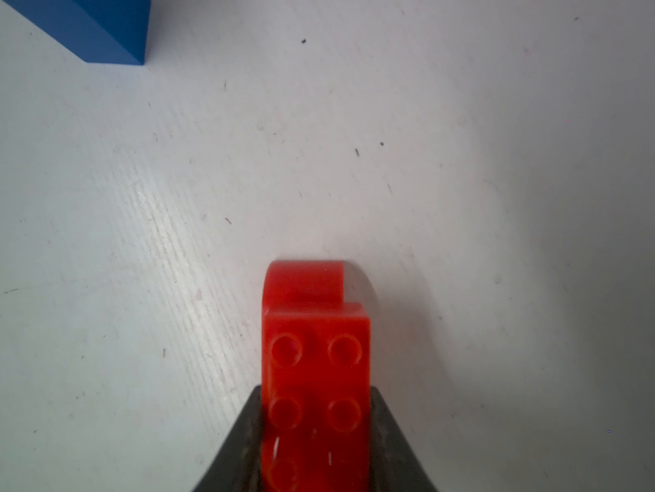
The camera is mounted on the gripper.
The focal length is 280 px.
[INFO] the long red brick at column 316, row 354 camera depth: 0.078 meters
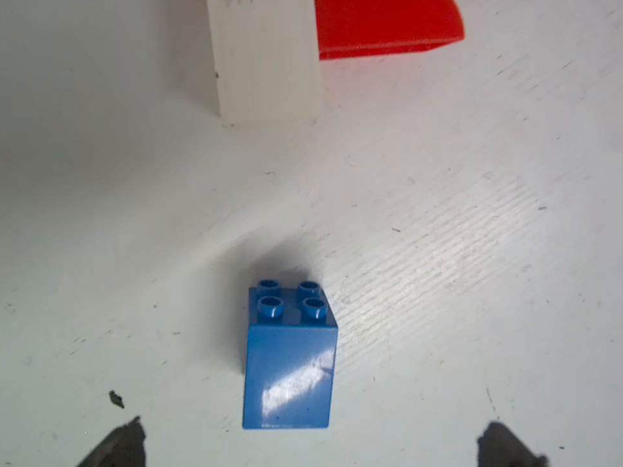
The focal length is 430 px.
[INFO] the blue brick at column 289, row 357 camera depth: 0.152 meters
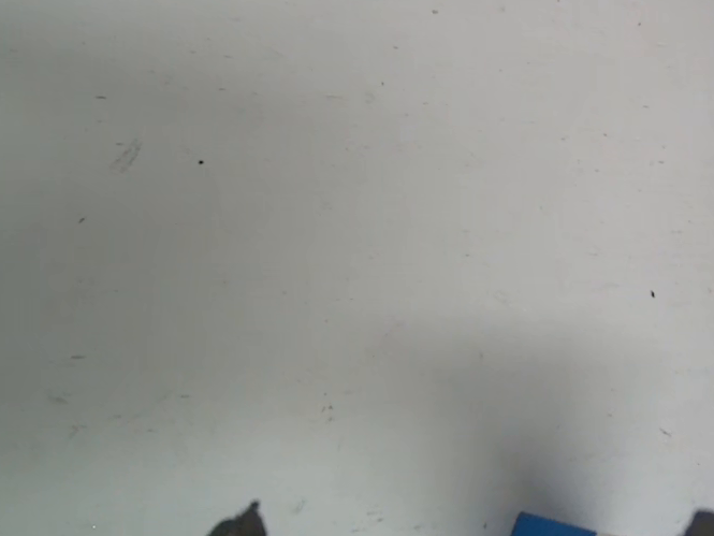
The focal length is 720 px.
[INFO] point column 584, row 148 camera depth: 0.238 meters
